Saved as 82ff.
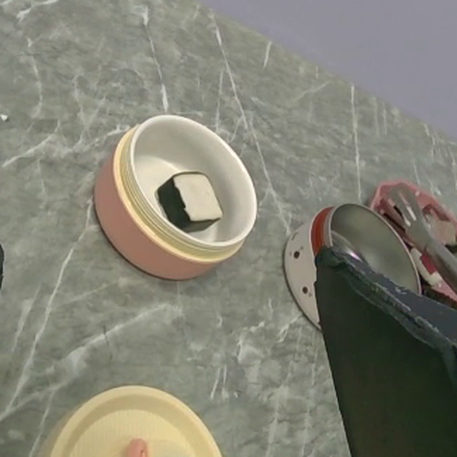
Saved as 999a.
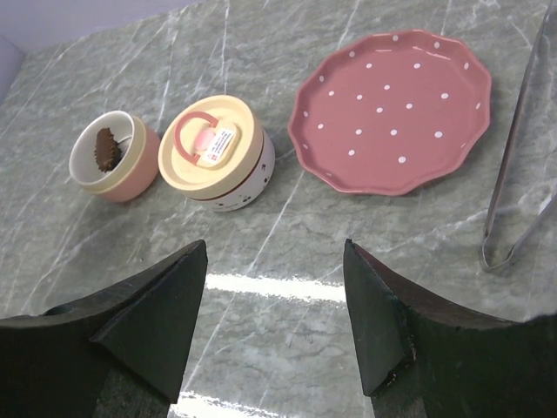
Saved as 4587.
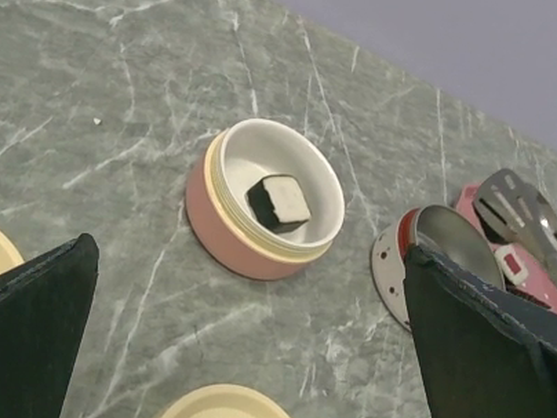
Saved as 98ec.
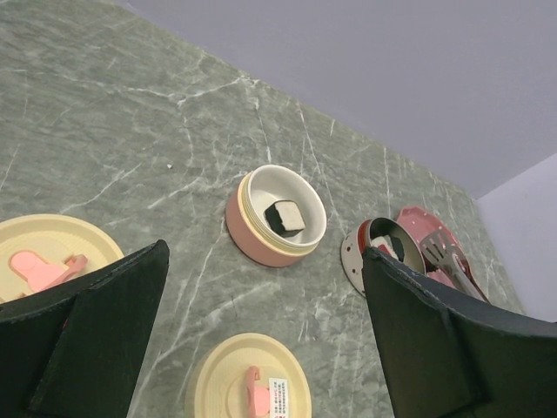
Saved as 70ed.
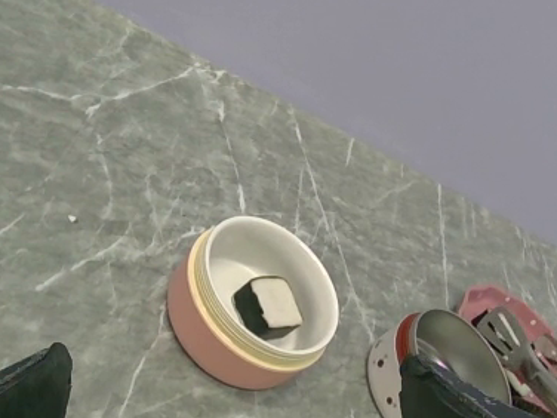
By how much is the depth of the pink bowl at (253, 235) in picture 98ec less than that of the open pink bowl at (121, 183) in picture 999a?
5.8 cm.
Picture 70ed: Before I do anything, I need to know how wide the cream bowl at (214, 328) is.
Roughly 10.9 cm.
